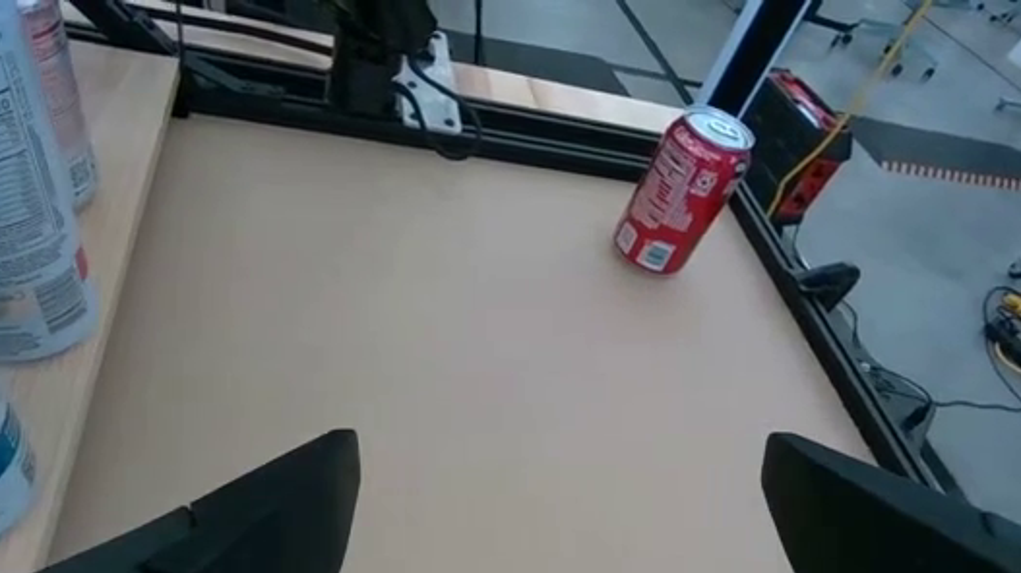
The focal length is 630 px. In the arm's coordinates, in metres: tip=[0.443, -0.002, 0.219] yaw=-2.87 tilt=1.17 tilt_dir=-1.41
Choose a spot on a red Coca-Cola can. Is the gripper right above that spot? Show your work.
Red Coca-Cola can: pixel (702, 155)
Where the gripper would land: below the picture
Gap right in the picture ≈ 0.155 m
Gap up in the picture ≈ 0.346 m
Picture right, in the arm's axes = (cos(yaw), sin(yaw)) = (cos(-2.87), sin(-2.87)) = (-0.963, -0.268)
Picture up, in the arm's axes = (-sin(yaw), cos(yaw)) = (0.268, -0.963)
Move = gap right * picture right + gap up * picture up = 0.155 * (-0.963, -0.268) + 0.346 * (0.268, -0.963) = (-0.057, -0.375) m
Goal = tip + move = (0.443, -0.002) + (-0.057, -0.375) = (0.386, -0.377) m
Length of the move = sqrt((-0.057)^2 + (-0.375)^2) = 0.379 m
Lined up (within 0.02 m)? 0.379 >= 0.02, so no
